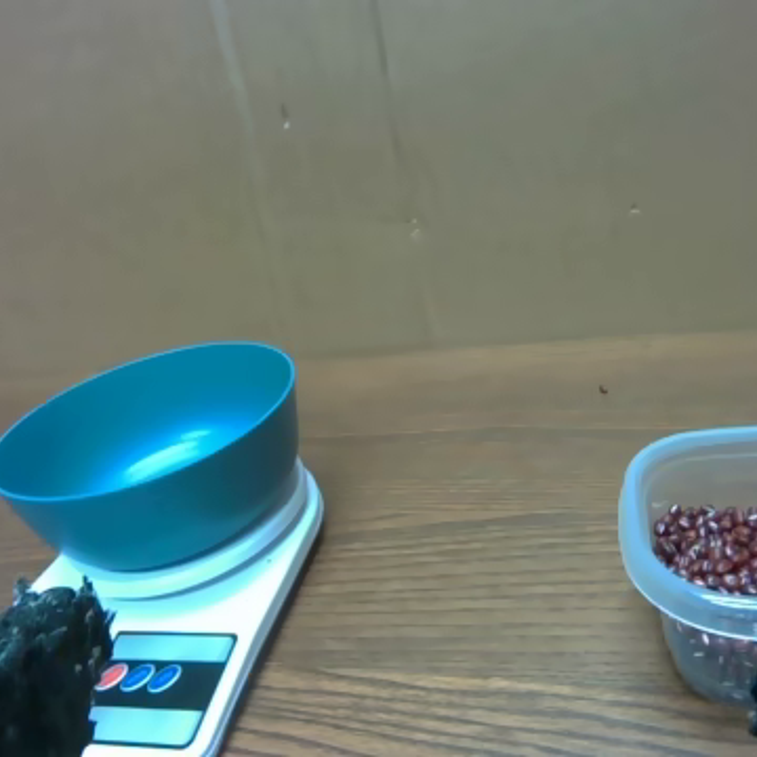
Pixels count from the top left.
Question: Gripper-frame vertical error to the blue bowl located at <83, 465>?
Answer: 15.3 cm down.

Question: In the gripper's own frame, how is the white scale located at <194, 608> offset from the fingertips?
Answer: 12.8 cm left, 17.9 cm down, 19.1 cm forward.

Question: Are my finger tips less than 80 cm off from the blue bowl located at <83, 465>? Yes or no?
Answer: Yes.

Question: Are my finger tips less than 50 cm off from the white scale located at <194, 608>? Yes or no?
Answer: Yes.

